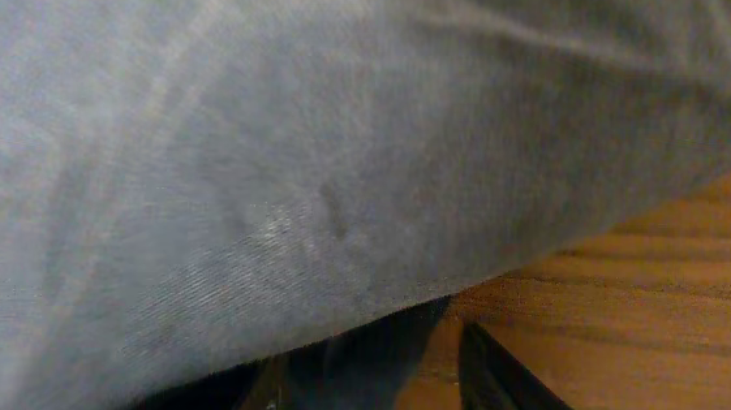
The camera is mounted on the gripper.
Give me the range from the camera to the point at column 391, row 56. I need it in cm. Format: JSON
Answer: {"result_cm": 10.3}
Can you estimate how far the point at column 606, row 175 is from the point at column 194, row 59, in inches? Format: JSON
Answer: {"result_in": 4.3}
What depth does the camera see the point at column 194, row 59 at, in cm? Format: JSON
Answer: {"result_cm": 11.7}
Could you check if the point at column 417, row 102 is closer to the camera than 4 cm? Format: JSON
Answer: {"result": false}
